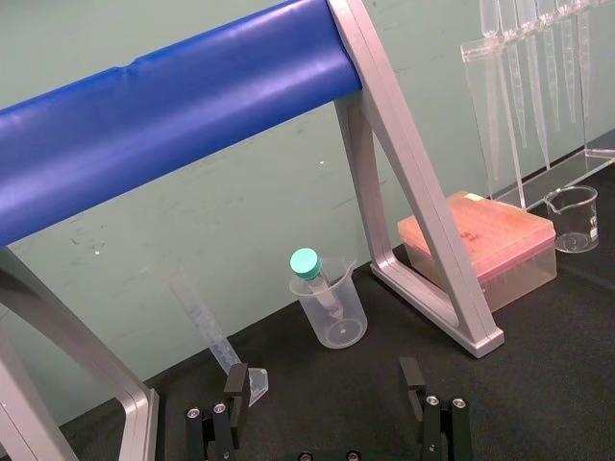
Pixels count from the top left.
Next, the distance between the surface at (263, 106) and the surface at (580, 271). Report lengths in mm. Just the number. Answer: 270
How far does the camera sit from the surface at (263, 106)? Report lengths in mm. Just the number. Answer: 246
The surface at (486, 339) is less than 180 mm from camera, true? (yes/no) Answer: no
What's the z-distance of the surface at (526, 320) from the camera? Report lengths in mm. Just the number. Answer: 280
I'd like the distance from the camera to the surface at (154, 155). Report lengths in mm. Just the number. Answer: 237
